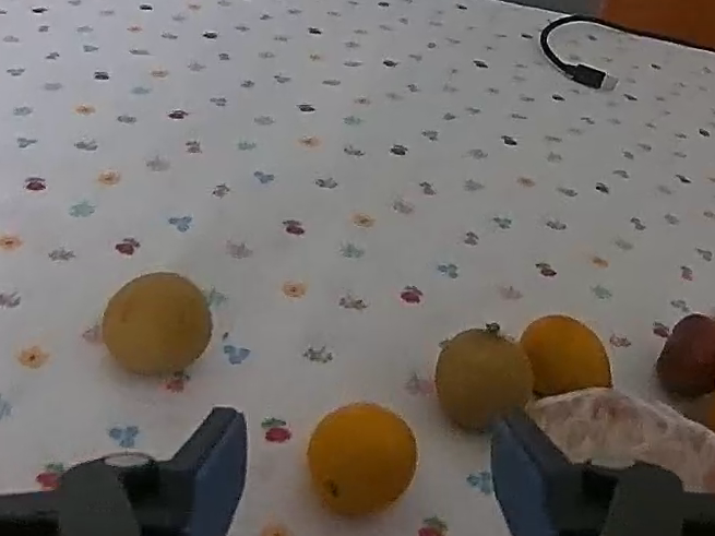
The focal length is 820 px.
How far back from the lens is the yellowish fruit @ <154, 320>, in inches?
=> 7.9 inches.
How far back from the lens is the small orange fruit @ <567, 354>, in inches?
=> 8.9 inches.
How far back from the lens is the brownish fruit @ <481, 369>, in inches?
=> 8.3 inches.
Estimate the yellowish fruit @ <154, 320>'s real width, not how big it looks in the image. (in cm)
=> 2.9 centimetres.
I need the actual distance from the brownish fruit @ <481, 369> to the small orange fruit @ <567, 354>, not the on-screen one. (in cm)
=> 3.0 centimetres.
